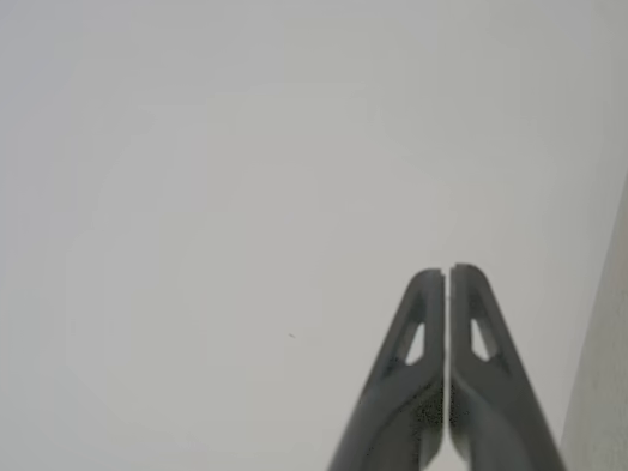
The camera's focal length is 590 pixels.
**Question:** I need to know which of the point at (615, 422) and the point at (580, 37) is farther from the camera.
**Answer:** The point at (580, 37).

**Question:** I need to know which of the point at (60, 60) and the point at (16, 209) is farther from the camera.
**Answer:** The point at (16, 209).

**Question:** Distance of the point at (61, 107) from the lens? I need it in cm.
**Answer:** 55.5 centimeters.

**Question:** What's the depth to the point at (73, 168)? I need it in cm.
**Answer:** 58.4 centimeters.

